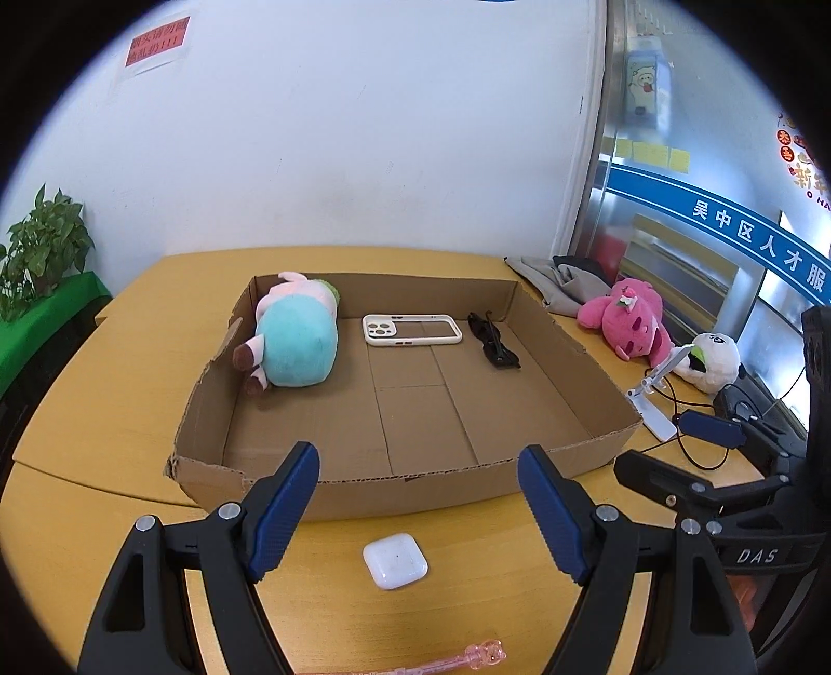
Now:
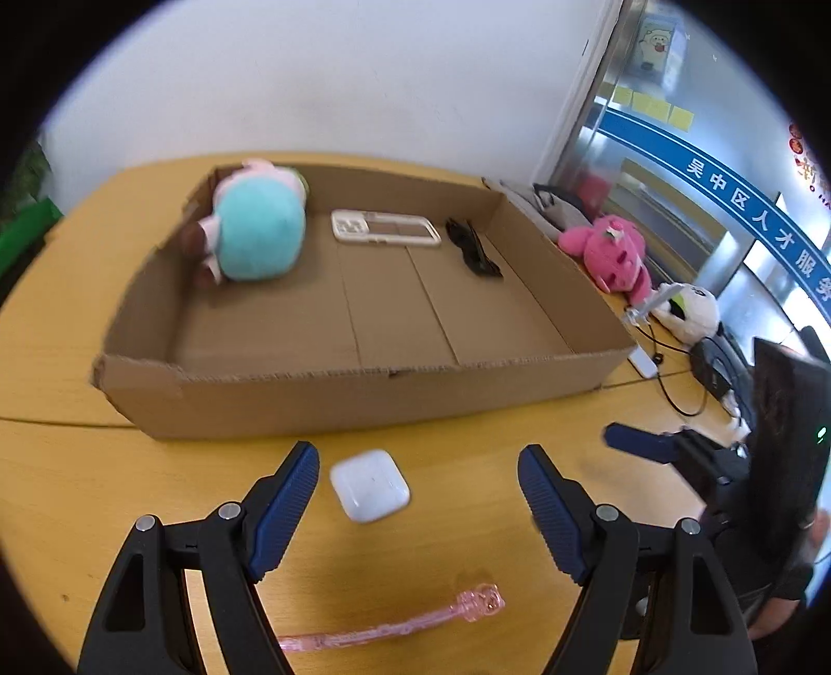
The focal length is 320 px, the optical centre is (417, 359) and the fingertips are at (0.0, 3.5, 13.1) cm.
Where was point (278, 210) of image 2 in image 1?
[312, 330]
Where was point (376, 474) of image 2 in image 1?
[399, 552]
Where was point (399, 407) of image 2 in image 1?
[418, 500]
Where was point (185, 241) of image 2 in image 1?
[235, 357]
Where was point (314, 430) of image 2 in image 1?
[350, 517]
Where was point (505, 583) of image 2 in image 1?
[509, 640]
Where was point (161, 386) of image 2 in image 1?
[227, 484]
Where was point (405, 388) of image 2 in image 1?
[426, 483]
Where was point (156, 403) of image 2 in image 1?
[222, 496]
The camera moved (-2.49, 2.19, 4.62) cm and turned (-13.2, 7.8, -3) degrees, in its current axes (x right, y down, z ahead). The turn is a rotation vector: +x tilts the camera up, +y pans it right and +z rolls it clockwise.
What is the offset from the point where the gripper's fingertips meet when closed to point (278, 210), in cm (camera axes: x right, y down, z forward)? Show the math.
Same point in image 1: (312, 330)
Lens distortion: too large to triangulate
Depth: about 23.3 cm
Right of the camera: about -11.9 cm
Down from the camera: about -12.8 cm
From the fingertips = (right, down, depth) - fingertips = (-11.9, -12.8, 23.3) - (0.0, 3.5, 13.1) = (-11.9, -16.3, 10.2) cm
Between the fingers? no
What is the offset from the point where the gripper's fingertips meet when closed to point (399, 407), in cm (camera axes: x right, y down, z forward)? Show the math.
Same point in image 1: (418, 500)
Lens distortion: small
Without the rotation = (418, 500) rotated by (13.2, -7.8, 3) degrees = (370, 418)
Disparity in x = 370 - 399 = -29 px
Pixels from centre = 370 - 417 = -47 px
Depth = (focal length * move right - pixels from centre * move ahead) / disparity = (320 * (-2.49) - (-47) * 4.62) / (-29) = (-796.8 - (-217.14)) / (-29) = -579.66 / (-29) = 20.0 cm
Right of the camera = (x - centre x) * depth / focal length = (399 - 417) * 20.0 / 320 = -1.1 cm
Down from the camera = (y - centre y) * depth / focal length = (407 - 359) * 20.0 / 320 = 3.0 cm
From the fingertips = (right, down, depth) - fingertips = (-1.1, 3.0, 20.0) - (0.0, 3.5, 13.1) = (-1.1, -0.5, 6.9) cm
Between the fingers? no
